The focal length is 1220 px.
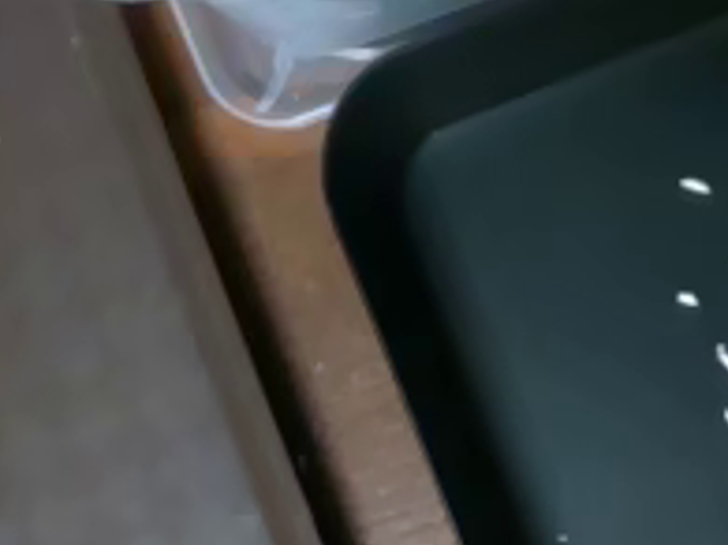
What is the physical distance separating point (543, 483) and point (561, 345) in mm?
32

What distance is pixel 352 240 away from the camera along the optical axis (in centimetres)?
25.9

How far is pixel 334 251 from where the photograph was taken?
0.288 metres

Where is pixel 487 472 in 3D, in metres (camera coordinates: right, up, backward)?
(0.029, -0.046, -0.275)

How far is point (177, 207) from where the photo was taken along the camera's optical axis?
0.292 metres

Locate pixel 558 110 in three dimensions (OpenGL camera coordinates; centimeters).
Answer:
(4.5, 3.7, -27.8)

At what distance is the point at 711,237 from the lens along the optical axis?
0.886 feet

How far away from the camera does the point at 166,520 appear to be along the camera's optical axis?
29.0cm

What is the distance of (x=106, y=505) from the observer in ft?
0.962

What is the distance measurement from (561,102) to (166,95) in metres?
0.092

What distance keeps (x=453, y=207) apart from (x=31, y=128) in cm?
10.0

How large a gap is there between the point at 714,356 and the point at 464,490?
0.065m

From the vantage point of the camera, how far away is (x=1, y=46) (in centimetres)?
30.4

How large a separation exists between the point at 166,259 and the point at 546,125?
9.3 cm

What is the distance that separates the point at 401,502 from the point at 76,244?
0.097 m

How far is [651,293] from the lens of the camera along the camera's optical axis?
0.893 ft

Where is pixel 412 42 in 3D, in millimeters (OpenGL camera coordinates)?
(11, 46, -255)

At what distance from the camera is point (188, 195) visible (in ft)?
0.958
